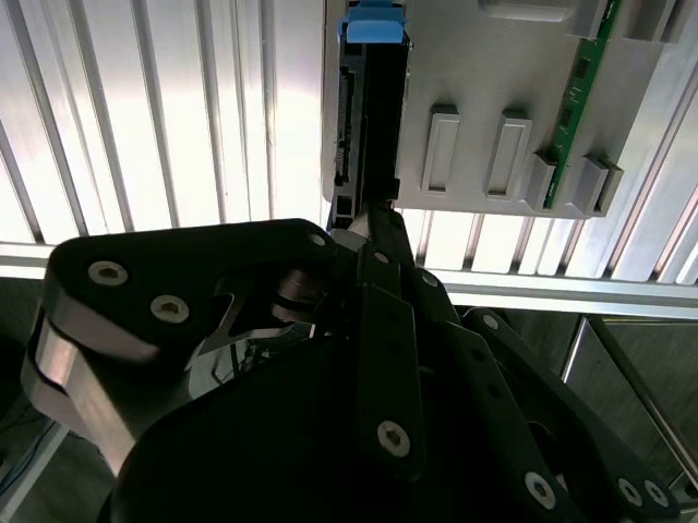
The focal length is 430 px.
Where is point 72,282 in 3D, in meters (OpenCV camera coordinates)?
(-0.046, 0.004, 0.071)

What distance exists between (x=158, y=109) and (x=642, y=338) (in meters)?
1.55

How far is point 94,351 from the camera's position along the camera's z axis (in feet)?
0.24

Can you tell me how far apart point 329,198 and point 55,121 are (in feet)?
0.67

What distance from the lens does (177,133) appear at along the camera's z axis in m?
0.31

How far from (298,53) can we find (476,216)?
0.17 meters

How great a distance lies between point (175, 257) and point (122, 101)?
268 millimetres

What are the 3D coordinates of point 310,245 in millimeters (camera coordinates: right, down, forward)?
(-9, -3, 108)

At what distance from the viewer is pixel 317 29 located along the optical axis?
0.27m

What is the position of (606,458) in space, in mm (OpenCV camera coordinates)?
(51, 39, 84)

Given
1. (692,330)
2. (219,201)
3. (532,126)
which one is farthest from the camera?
(692,330)

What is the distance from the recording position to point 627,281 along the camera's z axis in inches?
14.27

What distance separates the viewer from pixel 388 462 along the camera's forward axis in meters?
0.06

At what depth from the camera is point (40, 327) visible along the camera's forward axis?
3.11 inches

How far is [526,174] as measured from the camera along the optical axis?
0.30 metres

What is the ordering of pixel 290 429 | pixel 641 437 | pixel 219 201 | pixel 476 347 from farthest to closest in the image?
pixel 641 437 > pixel 219 201 > pixel 476 347 > pixel 290 429

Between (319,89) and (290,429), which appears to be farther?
(319,89)

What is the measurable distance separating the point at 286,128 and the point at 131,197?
0.14 metres

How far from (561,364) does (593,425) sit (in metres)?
1.58

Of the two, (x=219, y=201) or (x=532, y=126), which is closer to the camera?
(x=532, y=126)

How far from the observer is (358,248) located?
0.13 metres

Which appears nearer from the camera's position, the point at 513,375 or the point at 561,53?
the point at 513,375

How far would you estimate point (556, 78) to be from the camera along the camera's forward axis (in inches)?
10.79
